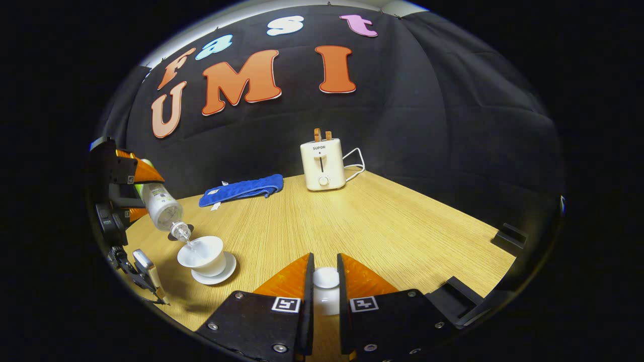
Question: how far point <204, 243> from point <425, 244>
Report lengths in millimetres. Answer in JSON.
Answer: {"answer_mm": 333}

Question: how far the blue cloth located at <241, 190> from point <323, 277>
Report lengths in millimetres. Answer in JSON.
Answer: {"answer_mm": 537}

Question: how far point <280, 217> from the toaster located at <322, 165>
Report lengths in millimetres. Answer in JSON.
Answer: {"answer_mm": 220}

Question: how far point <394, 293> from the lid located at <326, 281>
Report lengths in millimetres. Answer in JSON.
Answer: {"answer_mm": 55}

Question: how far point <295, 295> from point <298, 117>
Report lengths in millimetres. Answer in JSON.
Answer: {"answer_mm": 712}

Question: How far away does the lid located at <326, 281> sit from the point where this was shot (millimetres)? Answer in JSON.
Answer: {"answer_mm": 104}

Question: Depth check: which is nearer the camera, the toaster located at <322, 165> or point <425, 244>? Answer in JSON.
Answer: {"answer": "point <425, 244>"}

